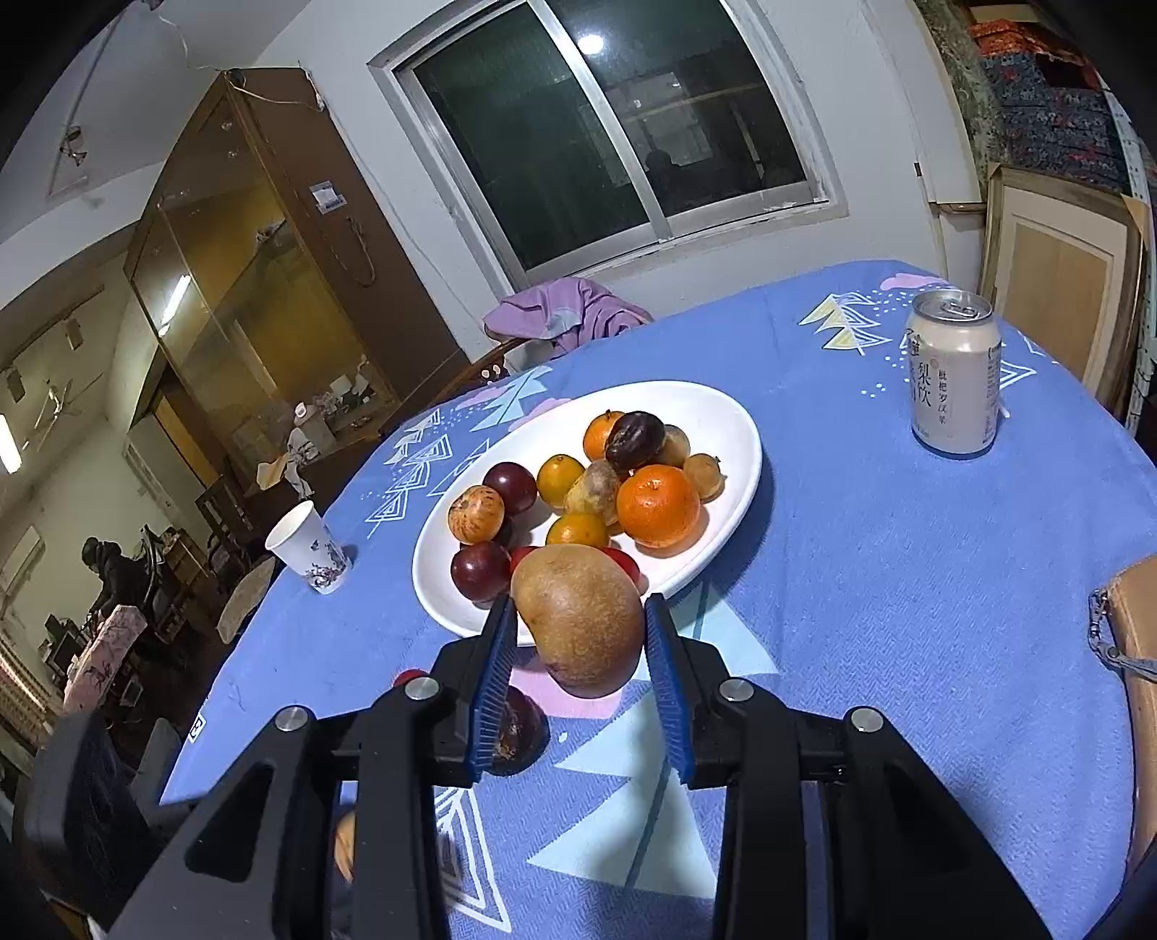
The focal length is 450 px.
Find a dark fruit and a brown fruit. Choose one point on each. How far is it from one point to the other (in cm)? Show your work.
Dark fruit: at (479, 569), depth ≈ 26.4 cm
Brown fruit: at (580, 608), depth ≈ 10.7 cm
Gap in the image plane ≈ 6.4 cm
Depth gap = 26.4 - 10.7 = 15.7 cm
Total distance = √(gap in the image plane² + depth gap²) = √(6.4² + 15.7²) = 17.0 cm
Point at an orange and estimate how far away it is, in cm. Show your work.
Location: (656, 504)
Edge pixels: (622, 527), (693, 484)
Size in pixels = √((693 - 622)² + (527 - 484)²) = 83 px
Real size ≈ 4.6 cm
Depth = focal length × real size / size in pixels = 450 × 4.6 / 83 = 24.9 cm
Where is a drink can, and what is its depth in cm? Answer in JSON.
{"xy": [946, 379], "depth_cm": 17.9}
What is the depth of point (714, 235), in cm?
113.2
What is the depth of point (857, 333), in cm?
34.4
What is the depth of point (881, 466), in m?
0.232
